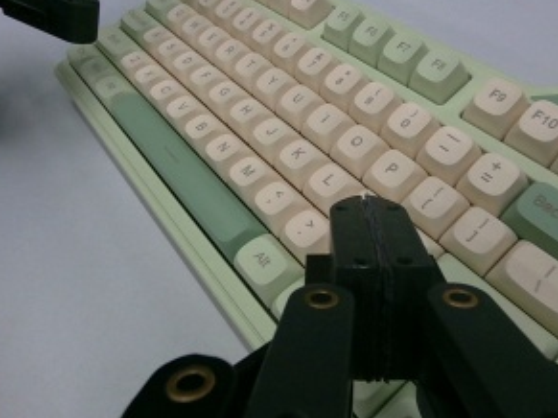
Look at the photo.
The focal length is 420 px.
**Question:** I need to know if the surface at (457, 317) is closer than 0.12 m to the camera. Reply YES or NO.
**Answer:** YES.

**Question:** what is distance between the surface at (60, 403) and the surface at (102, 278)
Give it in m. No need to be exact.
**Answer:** 0.05 m.

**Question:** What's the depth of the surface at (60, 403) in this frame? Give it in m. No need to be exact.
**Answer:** 0.17 m.

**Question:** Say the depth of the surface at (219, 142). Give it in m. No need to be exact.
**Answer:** 0.18 m.

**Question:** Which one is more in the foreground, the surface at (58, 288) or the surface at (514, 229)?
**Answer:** The surface at (514, 229).

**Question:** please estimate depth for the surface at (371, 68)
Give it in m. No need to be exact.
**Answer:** 0.18 m.

